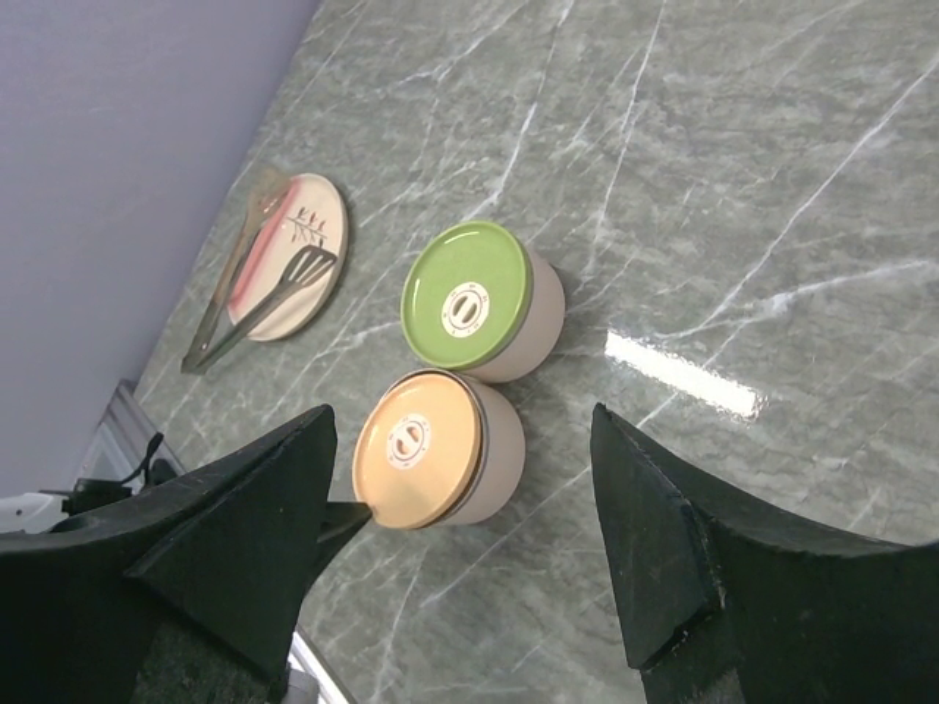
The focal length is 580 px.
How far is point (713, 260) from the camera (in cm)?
40.3
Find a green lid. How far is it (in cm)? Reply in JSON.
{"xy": [467, 286], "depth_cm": 43.4}
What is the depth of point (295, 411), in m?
0.619
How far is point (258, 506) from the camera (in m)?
0.099
